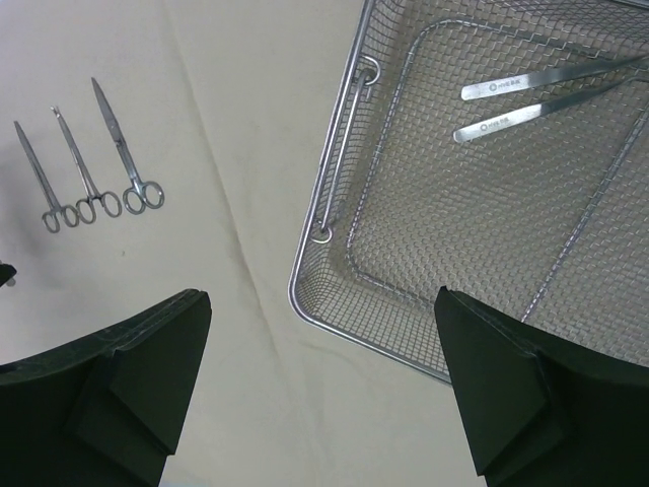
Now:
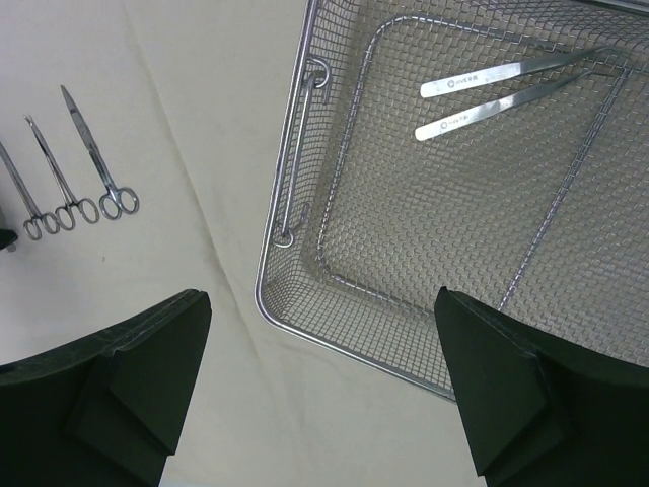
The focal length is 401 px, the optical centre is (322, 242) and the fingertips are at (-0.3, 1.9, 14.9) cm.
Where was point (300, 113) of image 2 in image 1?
[348, 110]
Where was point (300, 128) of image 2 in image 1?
[348, 125]
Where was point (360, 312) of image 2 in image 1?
[388, 312]
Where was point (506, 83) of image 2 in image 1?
[548, 88]
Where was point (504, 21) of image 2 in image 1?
[549, 27]
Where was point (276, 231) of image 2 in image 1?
[314, 226]
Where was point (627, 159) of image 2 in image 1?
out of view
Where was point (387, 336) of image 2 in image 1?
[415, 335]
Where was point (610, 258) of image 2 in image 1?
[643, 262]
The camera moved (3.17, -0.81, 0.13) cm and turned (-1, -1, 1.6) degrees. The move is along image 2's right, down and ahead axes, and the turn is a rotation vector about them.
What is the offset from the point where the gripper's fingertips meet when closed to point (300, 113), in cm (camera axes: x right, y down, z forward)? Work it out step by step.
Match in image 1: (348, 110)
Lens distortion: small
With the camera's turn undone = (348, 110) rotated by (1, 1, -1.6) degrees = (351, 101)
Shift in x = 351 − 300 = 51 px
Pixels from centre = 351 − 322 = 29 px
Depth = (focal length × move right − pixels from centre × move ahead) / shift = (401 × 3.17 − 29 × 0.13) / 51 = (1271.17 − 3.77) / 51 = 1267.4 / 51 = 24.9 cm
Right of the camera = (x − centre x) × depth / focal length = (300 − 322) × 24.9 / 401 = -1.4 cm
Down from the camera = (y − centre y) × depth / focal length = (113 − 242) × 24.9 / 401 = -8.0 cm
From the fingertips = (right, down, depth) − fingertips = (-1.4, -8.0, 24.9) − (-0.3, 1.9, 14.9) = (-1.1, -9.9, 10.0) cm
Between the fingers? no
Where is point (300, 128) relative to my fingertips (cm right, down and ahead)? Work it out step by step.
Match in image 1: (348, 125)
Lens distortion: small
With the camera's turn undone = (348, 125) rotated by (1, 1, -1.6) degrees = (352, 116)
Shift in x = 352 − 300 = 52 px
Pixels from centre = 352 − 322 = 30 px
Depth = (focal length × move right − pixels from centre × move ahead) / shift = (401 × 3.17 − 30 × 0.13) / 52 = (1271.17 − 3.9) / 52 = 1267.27 / 52 = 24.4 cm
Right of the camera = (x − centre x) × depth / focal length = (300 − 322) × 24.4 / 401 = -1.3 cm
Down from the camera = (y − centre y) × depth / focal length = (128 − 242) × 24.4 / 401 = -6.9 cm
From the fingertips = (right, down, depth) − fingertips = (-1.3, -6.9, 24.4) − (-0.3, 1.9, 14.9) = (-1.0, -8.8, 9.5) cm
Between the fingers? no
